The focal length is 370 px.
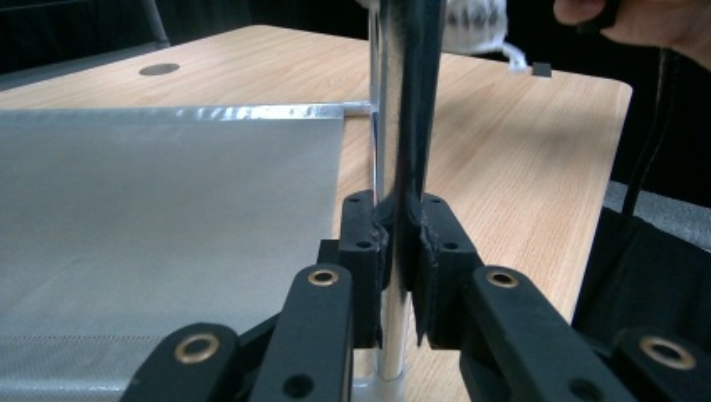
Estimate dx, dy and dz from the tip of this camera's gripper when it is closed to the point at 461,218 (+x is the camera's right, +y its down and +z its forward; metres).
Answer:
(0.056, 0.003, 0.114)

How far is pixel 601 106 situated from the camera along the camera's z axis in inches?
14.07

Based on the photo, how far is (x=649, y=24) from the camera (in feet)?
0.751

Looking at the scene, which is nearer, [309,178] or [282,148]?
[309,178]

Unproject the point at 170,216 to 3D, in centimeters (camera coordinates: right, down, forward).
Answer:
(-12.0, 1.0, 23.4)

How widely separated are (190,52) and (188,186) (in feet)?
1.203

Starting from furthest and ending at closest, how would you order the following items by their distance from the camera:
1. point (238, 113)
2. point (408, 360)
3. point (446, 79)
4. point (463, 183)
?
1. point (446, 79)
2. point (238, 113)
3. point (463, 183)
4. point (408, 360)

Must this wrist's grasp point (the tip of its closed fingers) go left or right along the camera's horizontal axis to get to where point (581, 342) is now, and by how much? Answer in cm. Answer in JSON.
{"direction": "right", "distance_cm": 2.5}

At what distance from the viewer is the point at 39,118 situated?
362mm

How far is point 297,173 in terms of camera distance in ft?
0.891

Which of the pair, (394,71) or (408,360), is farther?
(408,360)

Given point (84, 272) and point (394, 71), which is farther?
point (84, 272)

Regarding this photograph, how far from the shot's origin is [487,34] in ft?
0.844

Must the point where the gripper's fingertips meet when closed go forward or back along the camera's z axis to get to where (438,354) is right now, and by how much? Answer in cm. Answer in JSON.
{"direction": "forward", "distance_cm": 4.2}

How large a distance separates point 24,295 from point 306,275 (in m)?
0.200

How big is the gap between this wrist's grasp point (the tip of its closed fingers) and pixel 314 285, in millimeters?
48

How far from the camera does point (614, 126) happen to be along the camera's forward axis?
323 millimetres

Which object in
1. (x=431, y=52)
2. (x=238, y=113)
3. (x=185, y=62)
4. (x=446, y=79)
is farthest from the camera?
(x=185, y=62)

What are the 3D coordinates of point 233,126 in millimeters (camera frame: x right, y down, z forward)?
(-113, -70, 336)

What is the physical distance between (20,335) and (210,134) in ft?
0.653

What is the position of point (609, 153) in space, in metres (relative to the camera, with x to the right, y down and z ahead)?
(0.201, -0.038, 0.286)

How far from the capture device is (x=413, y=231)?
8.8cm

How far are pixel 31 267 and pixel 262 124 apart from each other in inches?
7.78

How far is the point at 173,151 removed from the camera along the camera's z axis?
0.988ft

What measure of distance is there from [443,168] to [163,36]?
5.651 feet

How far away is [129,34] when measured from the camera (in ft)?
5.113

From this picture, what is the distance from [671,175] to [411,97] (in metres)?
1.373
